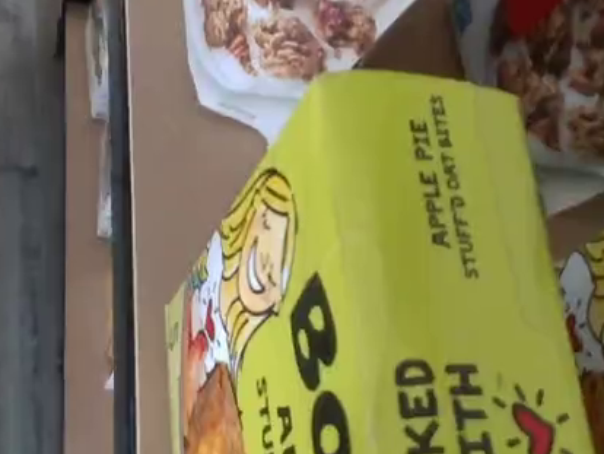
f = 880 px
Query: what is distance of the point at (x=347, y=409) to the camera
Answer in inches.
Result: 6.3 inches
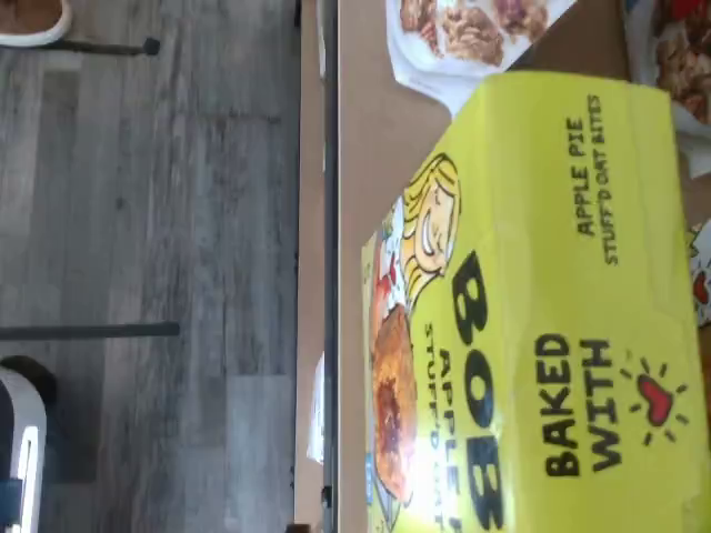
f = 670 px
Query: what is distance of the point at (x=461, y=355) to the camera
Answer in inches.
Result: 6.6 inches
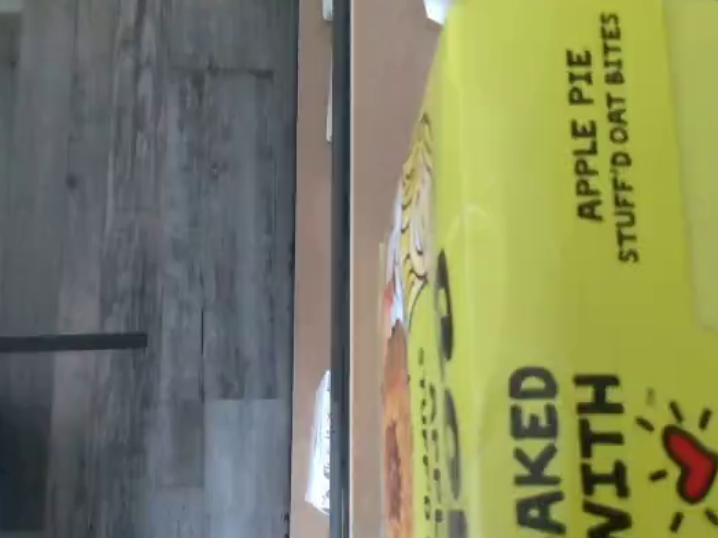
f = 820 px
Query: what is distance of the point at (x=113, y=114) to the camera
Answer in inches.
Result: 40.9 inches
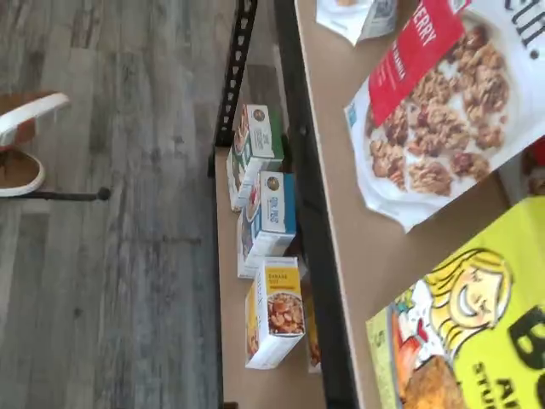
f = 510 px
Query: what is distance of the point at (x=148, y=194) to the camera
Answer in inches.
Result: 46.0 inches
